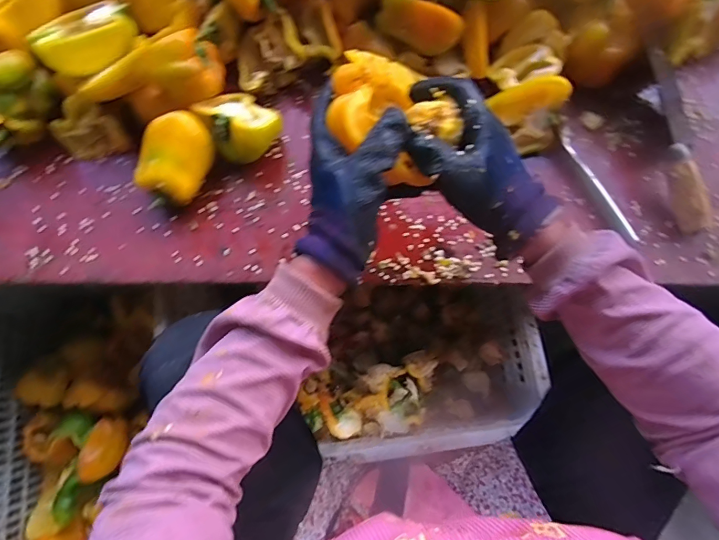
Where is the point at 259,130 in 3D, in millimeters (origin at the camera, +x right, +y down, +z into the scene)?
(-114, -159, 476)

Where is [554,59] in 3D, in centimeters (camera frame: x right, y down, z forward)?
(23.3, -25.1, 49.7)

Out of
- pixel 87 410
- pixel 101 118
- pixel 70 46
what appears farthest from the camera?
pixel 87 410

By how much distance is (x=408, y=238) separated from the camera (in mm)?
496

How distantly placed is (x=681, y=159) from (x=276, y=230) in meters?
0.478

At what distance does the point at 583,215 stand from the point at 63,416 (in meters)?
0.881

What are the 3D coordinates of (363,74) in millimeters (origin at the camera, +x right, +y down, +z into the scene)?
(3, -166, 352)

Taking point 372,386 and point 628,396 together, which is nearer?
point 628,396

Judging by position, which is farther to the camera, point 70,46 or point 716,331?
point 70,46

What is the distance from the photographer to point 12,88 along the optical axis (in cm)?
48.1

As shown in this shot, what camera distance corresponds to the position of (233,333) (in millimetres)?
315

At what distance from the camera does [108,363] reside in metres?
0.760

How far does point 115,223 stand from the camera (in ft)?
1.664

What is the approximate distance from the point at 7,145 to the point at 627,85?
759mm

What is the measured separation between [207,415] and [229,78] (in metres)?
0.424

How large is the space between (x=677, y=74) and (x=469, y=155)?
444 millimetres

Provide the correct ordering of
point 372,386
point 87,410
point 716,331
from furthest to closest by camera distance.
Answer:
point 87,410
point 372,386
point 716,331

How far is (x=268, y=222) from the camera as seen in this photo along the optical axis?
50.2 centimetres

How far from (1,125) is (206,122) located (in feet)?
0.813

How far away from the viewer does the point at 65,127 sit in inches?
20.11

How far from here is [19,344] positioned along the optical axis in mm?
721

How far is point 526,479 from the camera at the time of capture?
0.445 metres

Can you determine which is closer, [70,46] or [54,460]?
[70,46]
